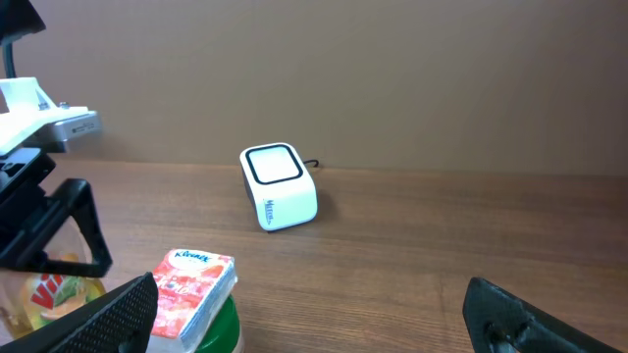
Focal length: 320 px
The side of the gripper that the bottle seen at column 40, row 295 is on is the left.
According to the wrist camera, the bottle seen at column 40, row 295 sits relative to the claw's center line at 10.3 cm down.
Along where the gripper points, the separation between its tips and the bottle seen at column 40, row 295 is 9.9 cm.
